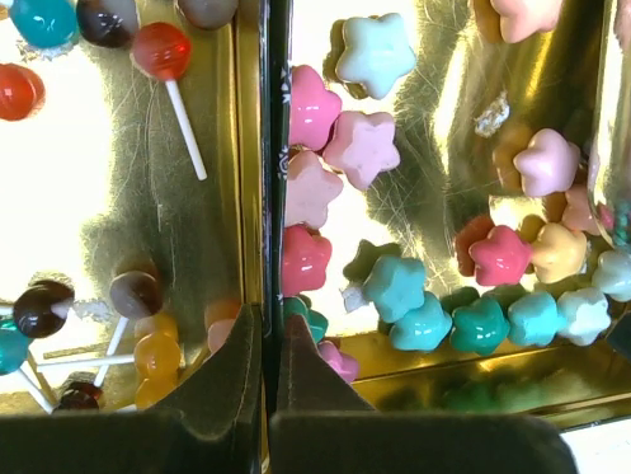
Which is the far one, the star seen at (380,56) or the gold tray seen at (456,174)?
The gold tray, I'd say.
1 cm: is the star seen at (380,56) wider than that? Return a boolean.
True
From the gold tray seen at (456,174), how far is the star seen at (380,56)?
Straight line: 52 mm.
